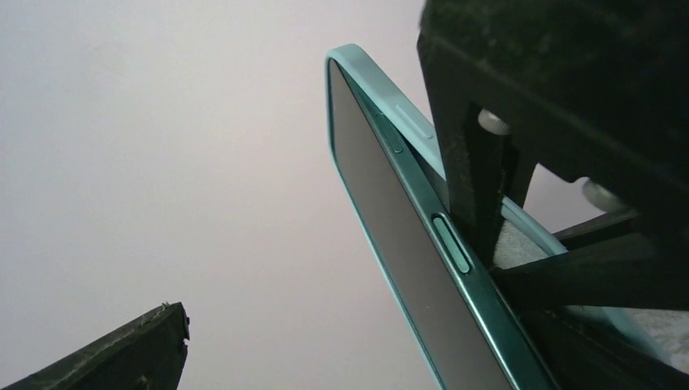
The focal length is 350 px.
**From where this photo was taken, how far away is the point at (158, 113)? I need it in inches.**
About 16.3 in.

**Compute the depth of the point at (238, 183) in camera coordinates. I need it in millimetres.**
425 mm.

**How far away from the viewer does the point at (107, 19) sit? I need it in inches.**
Somewhere near 15.8 in.

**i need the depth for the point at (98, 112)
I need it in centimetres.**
Close to 41.4 cm.

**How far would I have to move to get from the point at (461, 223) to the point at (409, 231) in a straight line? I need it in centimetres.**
About 2.2 cm.

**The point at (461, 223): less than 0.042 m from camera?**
no

